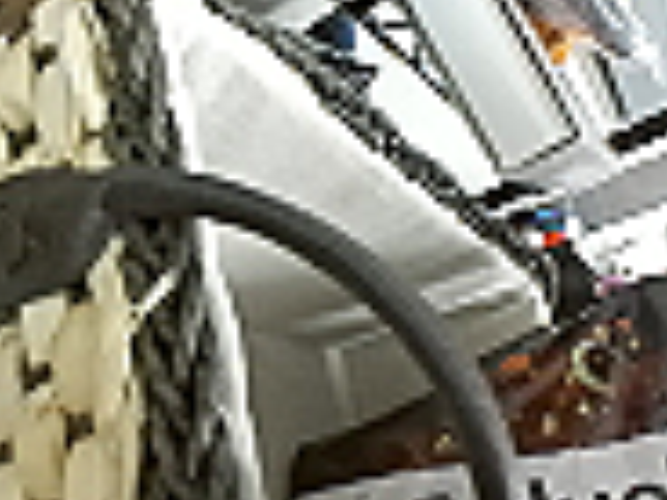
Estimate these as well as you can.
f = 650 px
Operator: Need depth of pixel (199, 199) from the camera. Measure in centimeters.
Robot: approximately 11.8 cm
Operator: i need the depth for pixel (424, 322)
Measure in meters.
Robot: approximately 0.109 m
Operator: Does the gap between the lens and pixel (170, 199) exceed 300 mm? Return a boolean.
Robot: false
